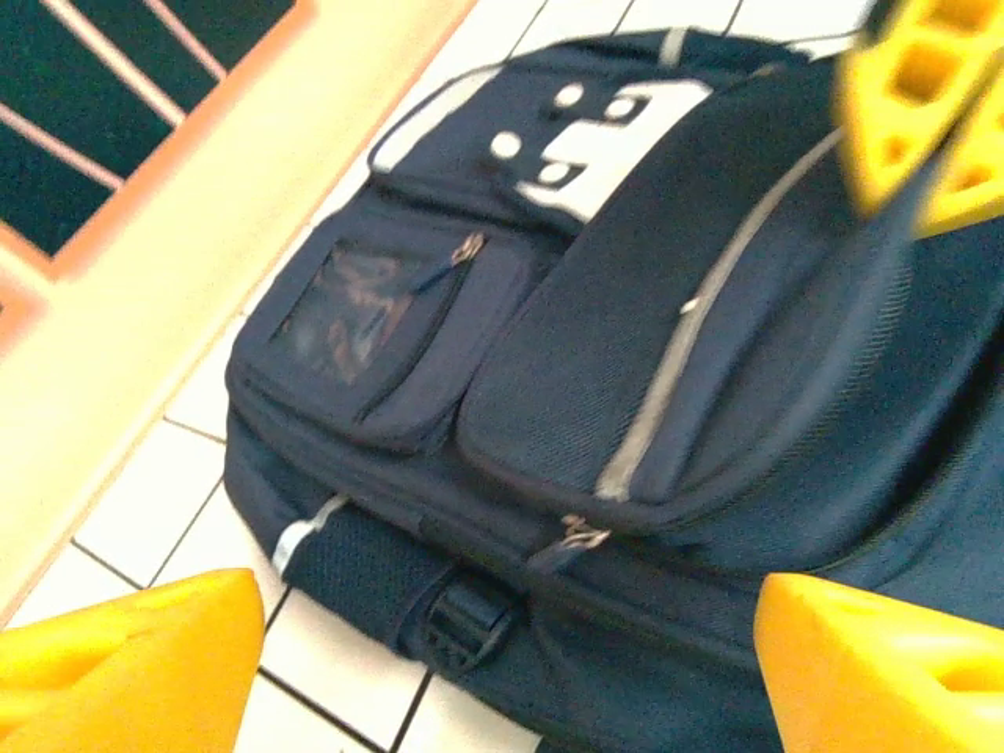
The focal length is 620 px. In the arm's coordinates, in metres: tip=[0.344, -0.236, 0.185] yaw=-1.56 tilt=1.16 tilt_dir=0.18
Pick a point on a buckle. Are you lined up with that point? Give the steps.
Buckle: pixel (465, 615)
Going straight down, the gripper lands at: (672, 743)
Offset right in the image ~ -0.071 m
Offset up in the image ~ 0.047 m
Image right, in the arm's axes = (cos(yaw), sin(yaw)) = (cos(-1.56), sin(-1.56)) = (0.011, -1.000)
Image up, in the arm's axes = (-sin(yaw), cos(yaw)) = (1.000, 0.011)
Move = offset right * image right + offset up * image up = -0.071 * (0.011, -1.000) + 0.047 * (1.000, 0.011) = (0.046, 0.072) m
Goal = tip + move = (0.344, -0.236) + (0.046, 0.072) = (0.390, -0.164) m
Distance to move = sqrt(0.046**2 + 0.072**2) = 0.085 m
Lined up (within 0.02 m)? 0.085 >= 0.02, so no
